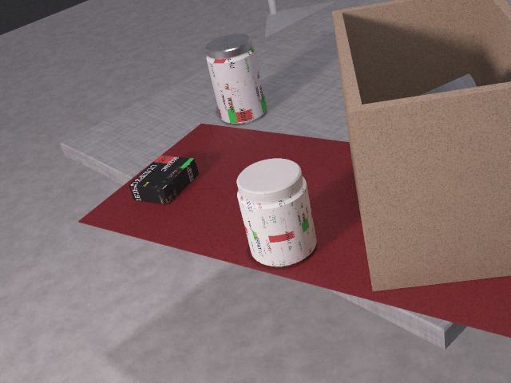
From the camera's point of view, which is nearer: point x=237, y=108 or the box at x=164, y=179?
The box at x=164, y=179.
From the camera's point of view, which is nearer: the jar at x=235, y=78 or point x=387, y=297?
Point x=387, y=297.
From the camera's point of view, which is nearer: point x=293, y=283 or point x=218, y=92?
Point x=218, y=92.
